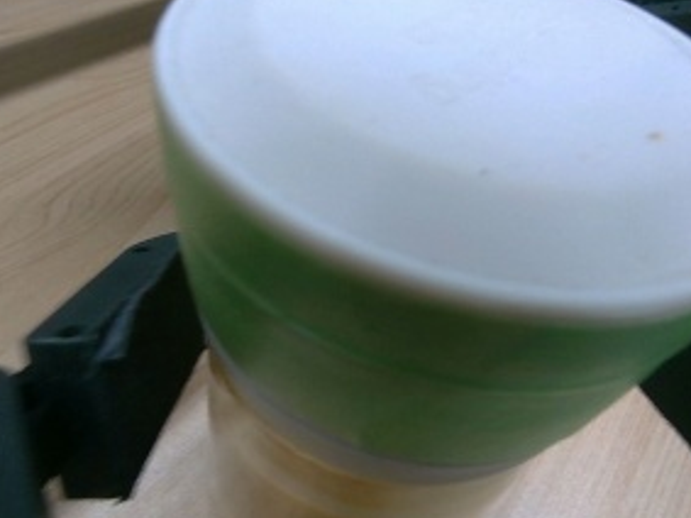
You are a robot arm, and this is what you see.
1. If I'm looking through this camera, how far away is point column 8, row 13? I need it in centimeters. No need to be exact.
27 cm.
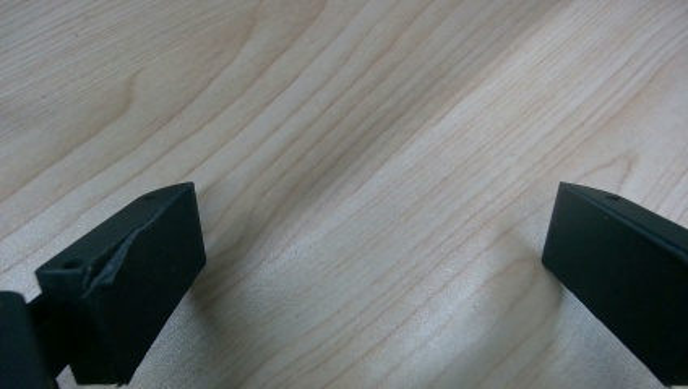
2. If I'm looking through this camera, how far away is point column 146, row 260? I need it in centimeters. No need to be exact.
7 cm.
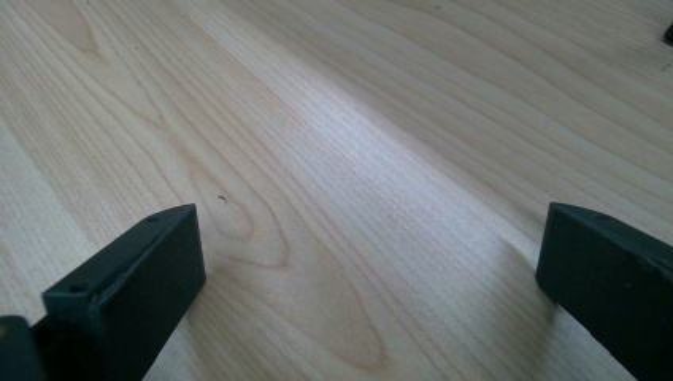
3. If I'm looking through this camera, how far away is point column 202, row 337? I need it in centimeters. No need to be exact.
9 cm.
